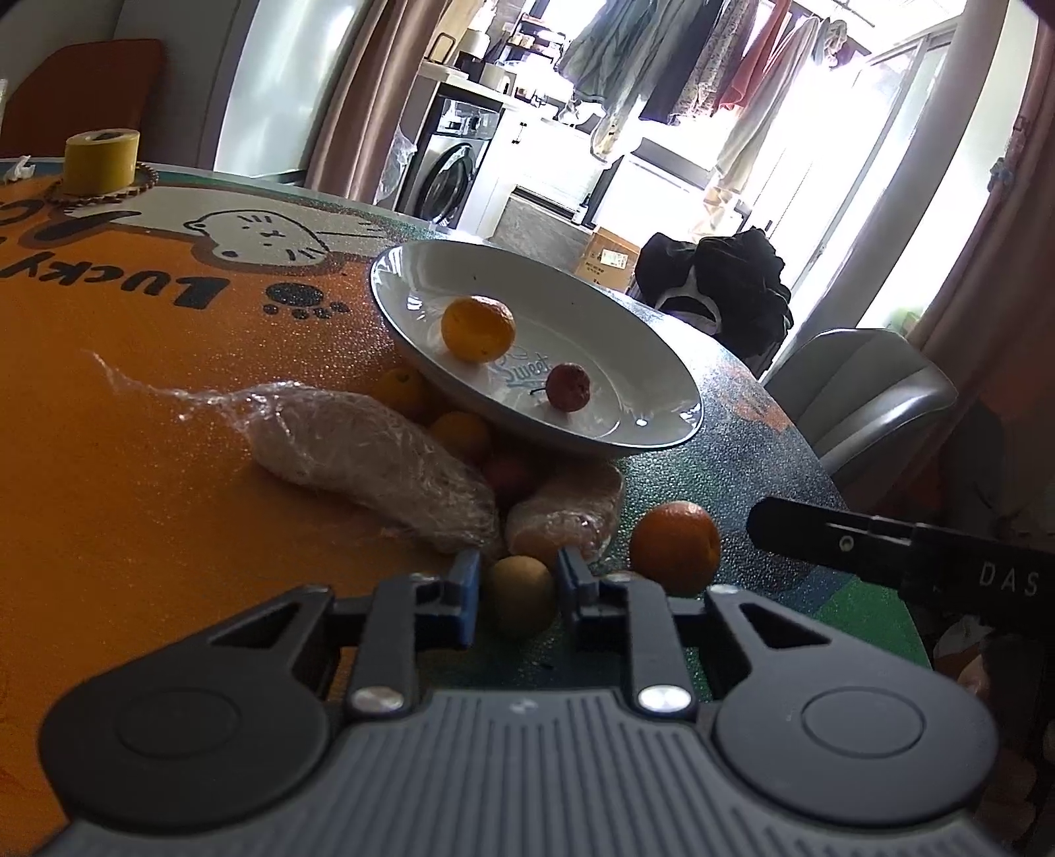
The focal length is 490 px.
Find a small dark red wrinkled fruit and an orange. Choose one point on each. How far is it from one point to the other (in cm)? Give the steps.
Small dark red wrinkled fruit: pixel (569, 382), depth ≈ 25.7 cm
Orange: pixel (676, 546), depth ≈ 18.5 cm
Offset across the image ≈ 8.1 cm
Depth offset = 25.7 - 18.5 = 7.2 cm
Distance = sqrt(offset across the image^2 + depth offset^2) = sqrt(8.1^2 + 7.2^2) = 10.8 cm
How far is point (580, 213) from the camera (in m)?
2.573
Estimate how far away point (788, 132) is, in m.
1.555
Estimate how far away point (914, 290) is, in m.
0.899
